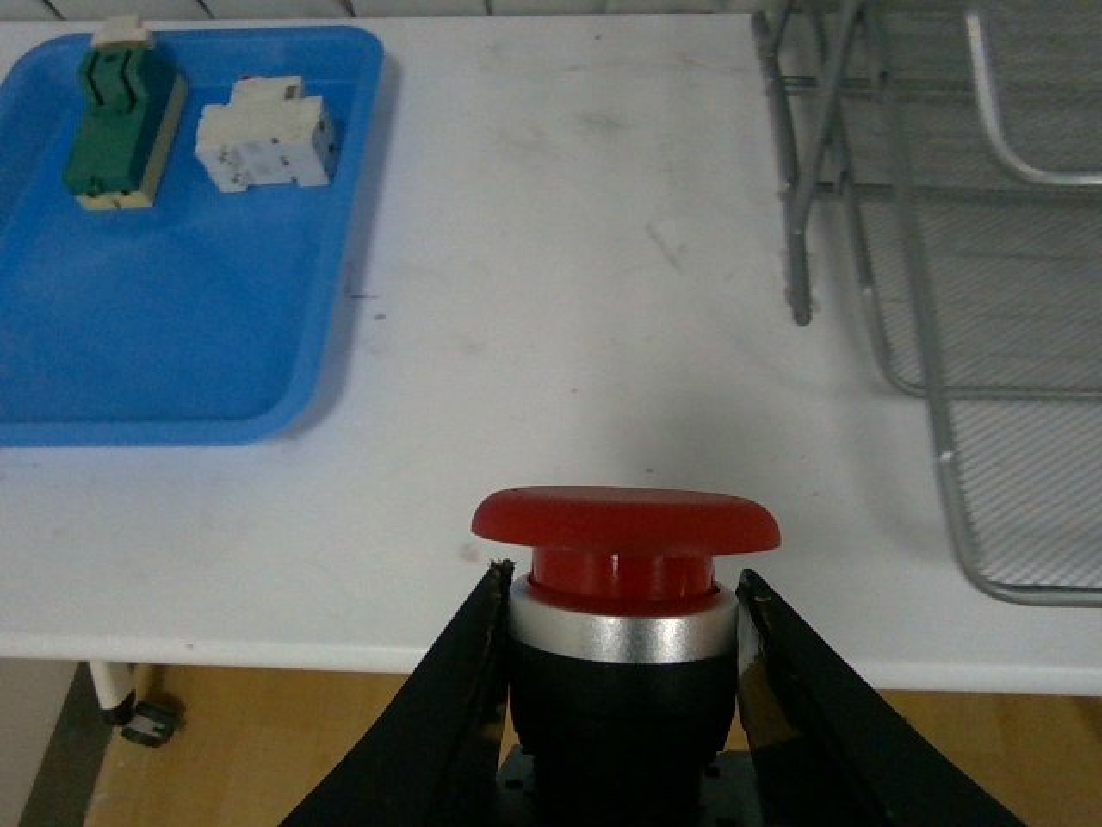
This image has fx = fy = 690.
Grasp planning: width of the white blocky component?
1: 44 mm
2: 86 mm
2: 86 mm
Estimate the camera's range to the green-and-cream block.
1: 465 mm
2: 269 mm
3: 802 mm
1: 465 mm
how far the green-and-cream block seen at (119,126) from the white blocky component seen at (266,136)
1: 59 mm
2: 115 mm
2: 115 mm
How far is the button seen at (625,560) away from the flat blue tray seen at (190,329)?
1: 418 mm
2: 237 mm
1: 418 mm
